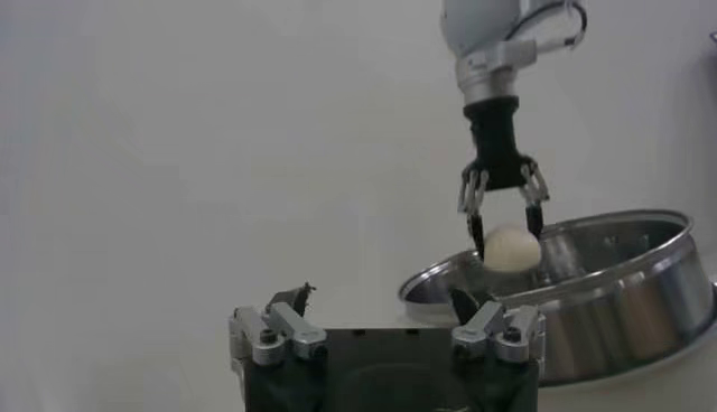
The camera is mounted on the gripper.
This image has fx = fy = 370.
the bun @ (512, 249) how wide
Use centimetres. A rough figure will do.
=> roughly 6 cm
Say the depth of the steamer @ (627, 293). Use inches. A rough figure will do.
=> roughly 10 in
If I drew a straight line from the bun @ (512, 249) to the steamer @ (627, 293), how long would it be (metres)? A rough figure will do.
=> roughly 0.16 m
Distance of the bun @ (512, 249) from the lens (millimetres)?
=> roughly 426 mm
